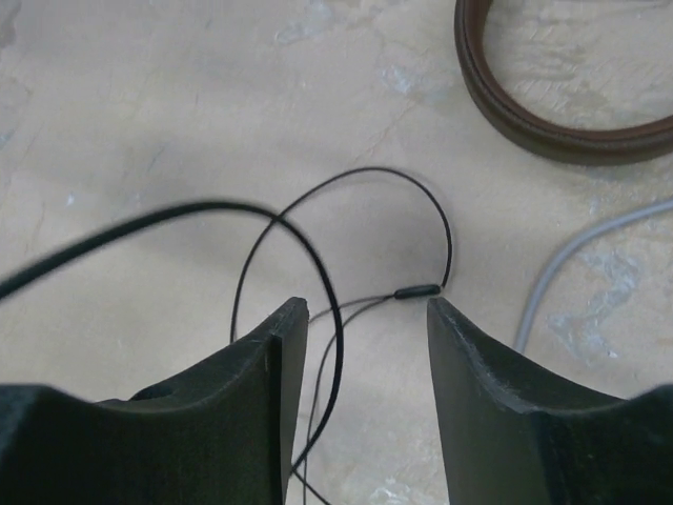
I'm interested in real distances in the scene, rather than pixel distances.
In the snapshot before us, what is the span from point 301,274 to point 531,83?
0.17 m

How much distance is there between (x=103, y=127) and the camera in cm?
33.4

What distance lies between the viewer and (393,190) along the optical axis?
0.26m

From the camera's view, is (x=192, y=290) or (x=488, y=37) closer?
(x=488, y=37)

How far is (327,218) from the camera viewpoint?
275mm

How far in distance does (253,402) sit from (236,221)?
0.22 metres

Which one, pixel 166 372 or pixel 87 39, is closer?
pixel 166 372

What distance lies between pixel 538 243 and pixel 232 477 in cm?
21.1

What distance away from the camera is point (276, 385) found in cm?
9.6

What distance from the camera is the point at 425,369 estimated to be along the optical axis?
24.8cm

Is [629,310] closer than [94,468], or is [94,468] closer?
[94,468]

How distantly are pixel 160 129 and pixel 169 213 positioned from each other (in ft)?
0.19

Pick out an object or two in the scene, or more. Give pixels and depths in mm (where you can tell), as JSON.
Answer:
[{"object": "grey cable", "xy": [646, 211]}, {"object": "brown headband", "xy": [590, 137], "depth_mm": 202}]

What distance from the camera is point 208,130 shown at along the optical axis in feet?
1.01

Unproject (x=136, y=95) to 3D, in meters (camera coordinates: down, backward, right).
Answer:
(-0.109, -0.328, -0.139)

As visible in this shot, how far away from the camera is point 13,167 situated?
0.36m

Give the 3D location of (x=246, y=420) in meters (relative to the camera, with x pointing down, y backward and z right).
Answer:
(0.027, -0.075, -0.015)

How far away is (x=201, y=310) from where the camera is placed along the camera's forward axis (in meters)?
0.30
